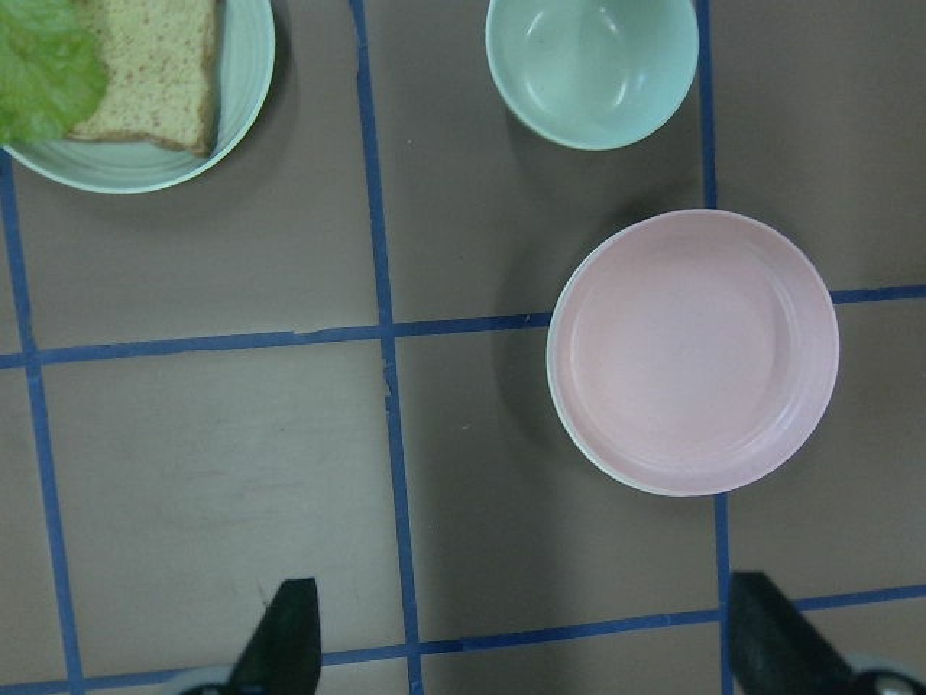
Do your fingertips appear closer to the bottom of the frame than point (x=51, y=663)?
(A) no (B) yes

A

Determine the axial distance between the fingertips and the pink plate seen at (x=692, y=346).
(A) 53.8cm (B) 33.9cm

B

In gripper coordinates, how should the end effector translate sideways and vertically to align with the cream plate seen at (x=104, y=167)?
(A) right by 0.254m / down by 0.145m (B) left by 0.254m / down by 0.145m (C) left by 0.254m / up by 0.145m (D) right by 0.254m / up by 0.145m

C

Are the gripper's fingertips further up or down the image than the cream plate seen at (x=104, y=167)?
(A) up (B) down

B

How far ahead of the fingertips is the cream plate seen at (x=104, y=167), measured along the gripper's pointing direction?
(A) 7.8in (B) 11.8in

B

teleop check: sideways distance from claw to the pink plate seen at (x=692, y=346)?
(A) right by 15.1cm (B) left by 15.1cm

A

